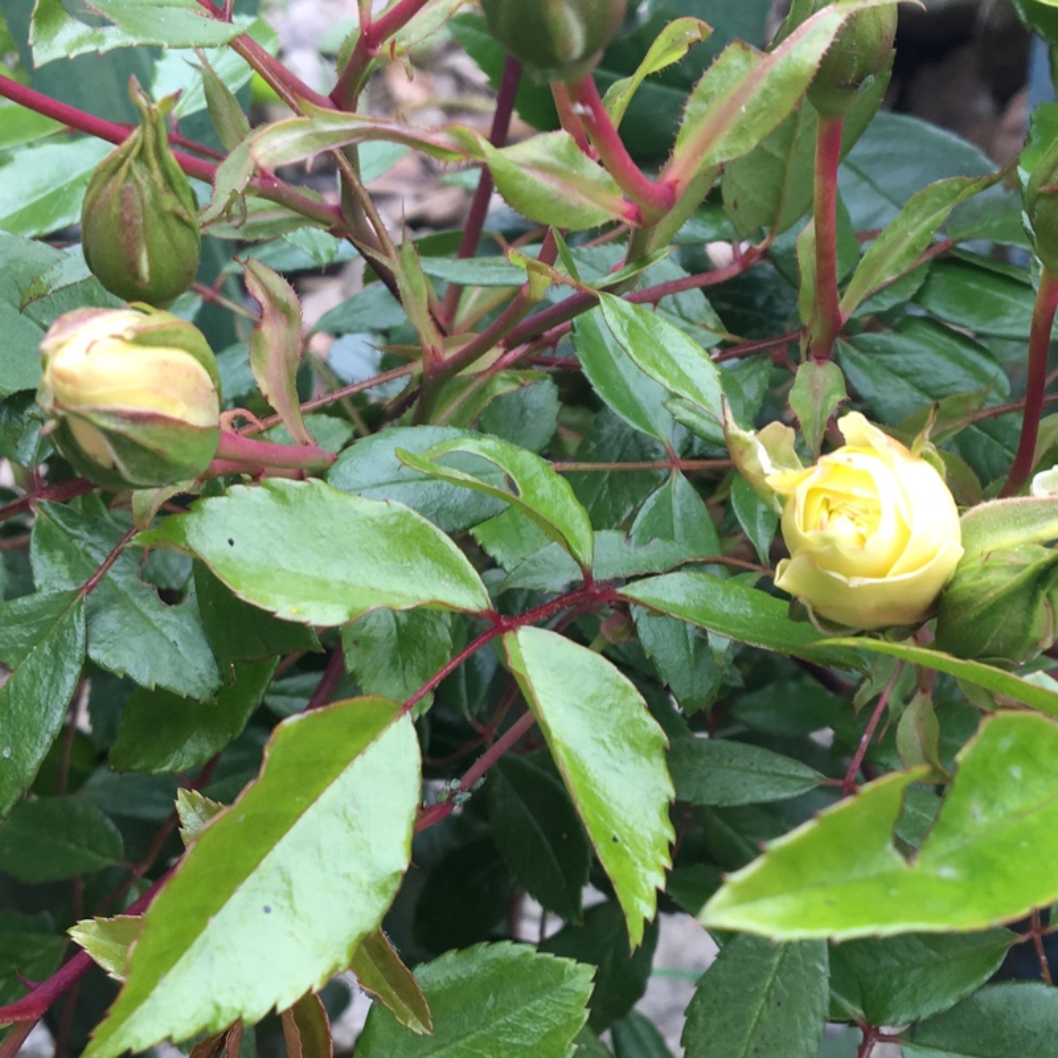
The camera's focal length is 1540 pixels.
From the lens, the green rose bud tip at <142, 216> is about 6.9 inches away.
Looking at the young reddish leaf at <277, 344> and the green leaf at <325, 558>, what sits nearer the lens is the green leaf.
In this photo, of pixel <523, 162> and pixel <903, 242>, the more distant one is pixel <903, 242>.
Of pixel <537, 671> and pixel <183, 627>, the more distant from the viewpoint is pixel <183, 627>.
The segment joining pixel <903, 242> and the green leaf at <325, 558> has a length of 3.6 inches.
